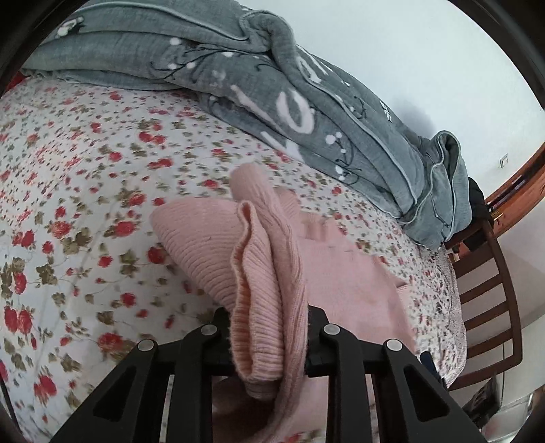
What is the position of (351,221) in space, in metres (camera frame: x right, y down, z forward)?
(0.165, -0.031, 0.401)

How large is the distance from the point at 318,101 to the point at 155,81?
327mm

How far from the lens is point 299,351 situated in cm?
7.0

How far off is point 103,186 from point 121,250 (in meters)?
0.084

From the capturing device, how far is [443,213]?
0.490 m

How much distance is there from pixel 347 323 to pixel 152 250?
231 mm

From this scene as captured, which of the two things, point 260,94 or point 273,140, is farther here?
point 273,140

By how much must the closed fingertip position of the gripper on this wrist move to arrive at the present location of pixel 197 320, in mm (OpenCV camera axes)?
(-63, 38, 36)

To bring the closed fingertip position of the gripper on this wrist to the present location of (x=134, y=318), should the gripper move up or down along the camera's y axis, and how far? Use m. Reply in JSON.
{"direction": "down", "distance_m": 0.032}

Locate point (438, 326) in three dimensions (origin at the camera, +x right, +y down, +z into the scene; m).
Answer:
(0.475, 0.252, 0.405)

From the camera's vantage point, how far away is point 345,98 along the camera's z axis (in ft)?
1.246

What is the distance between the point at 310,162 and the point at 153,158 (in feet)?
0.992

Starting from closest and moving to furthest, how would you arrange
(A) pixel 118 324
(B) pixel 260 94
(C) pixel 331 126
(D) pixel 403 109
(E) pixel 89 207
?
(A) pixel 118 324, (E) pixel 89 207, (B) pixel 260 94, (C) pixel 331 126, (D) pixel 403 109

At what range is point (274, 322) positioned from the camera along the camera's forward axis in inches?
3.05

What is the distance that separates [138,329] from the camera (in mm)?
135

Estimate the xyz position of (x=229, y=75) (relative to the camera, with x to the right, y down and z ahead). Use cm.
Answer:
(-6.7, -27.0, 27.0)

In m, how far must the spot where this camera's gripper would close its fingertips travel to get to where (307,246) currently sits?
0.153

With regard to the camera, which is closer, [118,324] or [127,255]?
[118,324]

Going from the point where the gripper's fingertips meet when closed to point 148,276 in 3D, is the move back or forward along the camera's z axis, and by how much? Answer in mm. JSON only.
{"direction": "forward", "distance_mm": 32}

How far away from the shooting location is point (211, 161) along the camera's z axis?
0.939 ft

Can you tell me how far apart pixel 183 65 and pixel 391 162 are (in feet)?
1.574

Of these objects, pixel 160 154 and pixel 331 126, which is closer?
pixel 160 154

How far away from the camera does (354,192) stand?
0.468m

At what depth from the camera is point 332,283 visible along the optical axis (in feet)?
0.843

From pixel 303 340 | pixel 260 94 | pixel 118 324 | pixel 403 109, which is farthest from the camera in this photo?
pixel 403 109

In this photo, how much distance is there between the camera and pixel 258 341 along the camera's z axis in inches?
2.79

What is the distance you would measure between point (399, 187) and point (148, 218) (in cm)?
54.8
